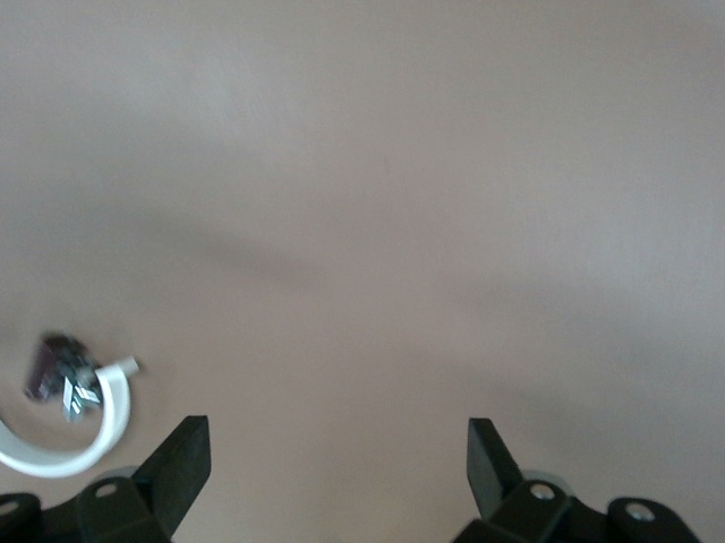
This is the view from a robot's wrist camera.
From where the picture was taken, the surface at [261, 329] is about 0.410 m away.
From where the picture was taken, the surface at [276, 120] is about 0.374 m away.
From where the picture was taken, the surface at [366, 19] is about 0.353 m away.
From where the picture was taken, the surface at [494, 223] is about 0.377 m away.
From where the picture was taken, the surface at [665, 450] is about 0.404 m away.
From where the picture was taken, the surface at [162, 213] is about 0.396 m away.
